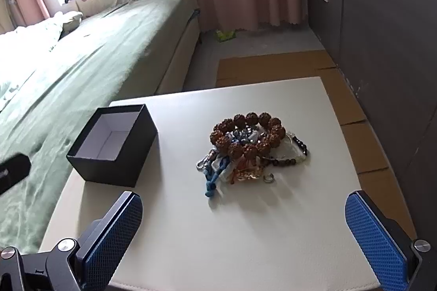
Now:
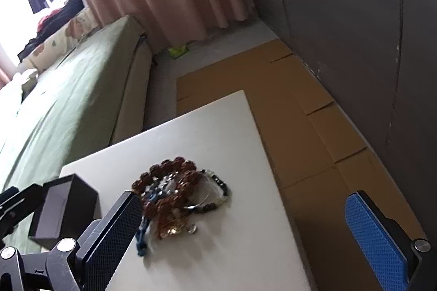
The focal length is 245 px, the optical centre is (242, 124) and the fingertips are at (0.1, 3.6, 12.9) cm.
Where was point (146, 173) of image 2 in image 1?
[229, 120]
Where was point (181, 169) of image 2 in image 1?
[268, 124]
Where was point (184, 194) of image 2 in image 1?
[270, 144]
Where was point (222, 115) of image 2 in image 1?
[299, 92]
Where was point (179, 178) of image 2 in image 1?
[262, 131]
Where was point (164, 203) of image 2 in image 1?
[252, 147]
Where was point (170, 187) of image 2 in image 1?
[254, 137]
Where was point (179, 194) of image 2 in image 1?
[268, 143]
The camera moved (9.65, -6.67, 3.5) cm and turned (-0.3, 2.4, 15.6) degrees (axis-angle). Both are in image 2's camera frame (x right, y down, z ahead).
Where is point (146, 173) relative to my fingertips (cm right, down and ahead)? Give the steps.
In image 1: (229, 120)
Lens distortion: too large to triangulate
Estimated depth ≈ 30.2 cm
Right of the camera ≈ -12.7 cm
Down from the camera ≈ 6.5 cm
Offset = (right, down, depth) - fingertips = (-12.7, 6.5, 30.2) - (0.1, 3.6, 12.9) = (-12.8, 2.9, 17.3) cm
Between the fingers? no
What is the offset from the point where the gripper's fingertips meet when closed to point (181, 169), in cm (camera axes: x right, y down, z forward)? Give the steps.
In image 1: (268, 124)
Lens distortion: small
Without the rotation = (268, 124) rotated by (0.3, -2.4, -15.6) degrees = (257, 117)
Parallax in x = 257 - 181 = 76 px
Pixels from centre = 257 - 242 = 15 px
Depth = (focal length × move right - pixels from centre × move ahead) / parallax = (245 × 9.65 - 15 × 3.5) / 76 = (2364.25 - 52.5) / 76 = 2311.75 / 76 = 30.4 cm
Right of the camera ≈ -7.8 cm
Down from the camera ≈ 5.9 cm
Offset = (right, down, depth) - fingertips = (-7.8, 5.9, 30.4) - (0.1, 3.6, 12.9) = (-7.9, 2.3, 17.5) cm
Between the fingers? no
